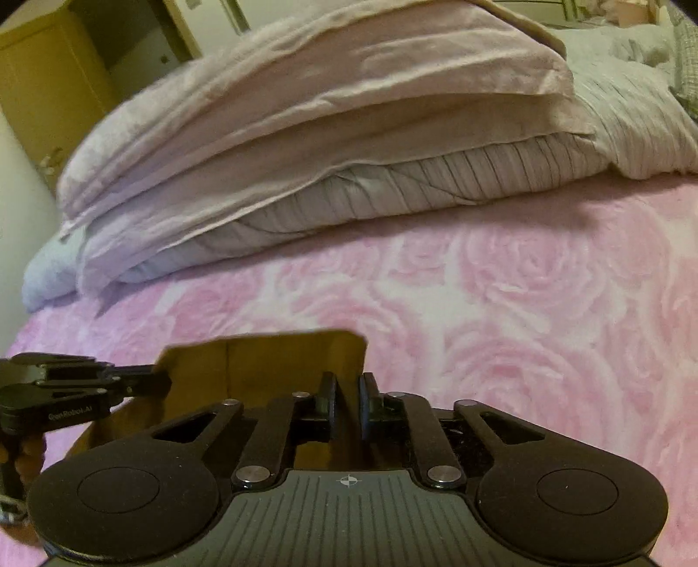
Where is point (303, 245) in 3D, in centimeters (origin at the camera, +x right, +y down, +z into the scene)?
(-5.4, -6.3, 36.1)

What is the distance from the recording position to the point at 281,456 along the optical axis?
0.207 ft

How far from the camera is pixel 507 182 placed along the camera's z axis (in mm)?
271

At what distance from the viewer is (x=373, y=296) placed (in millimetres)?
280

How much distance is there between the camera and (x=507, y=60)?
0.550 feet

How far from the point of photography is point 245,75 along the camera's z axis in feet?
0.76

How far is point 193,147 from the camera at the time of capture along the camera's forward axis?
29.3cm

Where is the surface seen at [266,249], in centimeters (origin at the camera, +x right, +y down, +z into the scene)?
(-10.3, -6.3, 38.3)

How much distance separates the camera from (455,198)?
293 millimetres

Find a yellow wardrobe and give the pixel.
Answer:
[44,79]

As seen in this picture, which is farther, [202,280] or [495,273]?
[202,280]

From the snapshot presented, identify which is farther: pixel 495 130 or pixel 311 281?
pixel 311 281

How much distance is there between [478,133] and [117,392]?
37.2 centimetres

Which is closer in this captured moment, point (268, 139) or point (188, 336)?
point (268, 139)

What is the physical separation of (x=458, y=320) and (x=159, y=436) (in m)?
0.21

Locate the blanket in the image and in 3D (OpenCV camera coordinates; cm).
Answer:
(524,305), at (13.0, 0.3, 22.1)

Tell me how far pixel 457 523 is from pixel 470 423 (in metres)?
0.04

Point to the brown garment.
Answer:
(271, 367)

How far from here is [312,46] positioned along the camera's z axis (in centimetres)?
20.7

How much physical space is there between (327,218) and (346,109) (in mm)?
120
